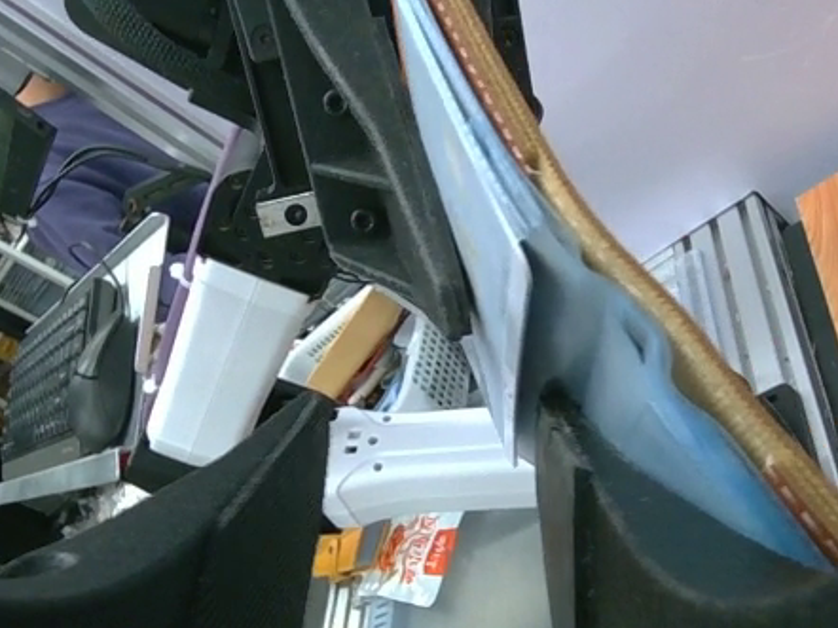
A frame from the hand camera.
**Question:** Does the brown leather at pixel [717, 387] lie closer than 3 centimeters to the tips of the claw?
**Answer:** no

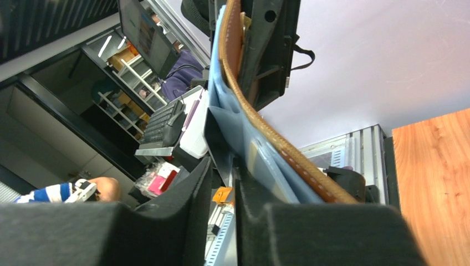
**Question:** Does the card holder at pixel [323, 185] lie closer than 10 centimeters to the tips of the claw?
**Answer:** yes

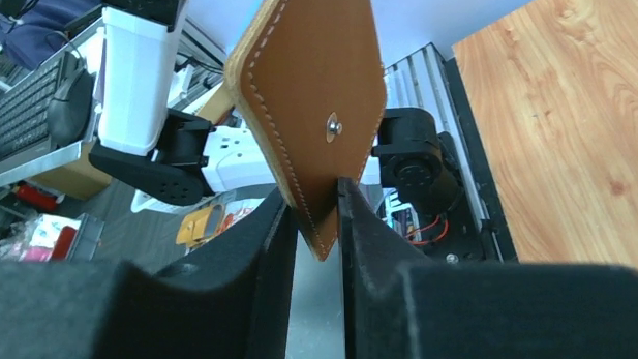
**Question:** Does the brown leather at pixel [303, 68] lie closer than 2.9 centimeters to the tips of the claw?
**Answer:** no

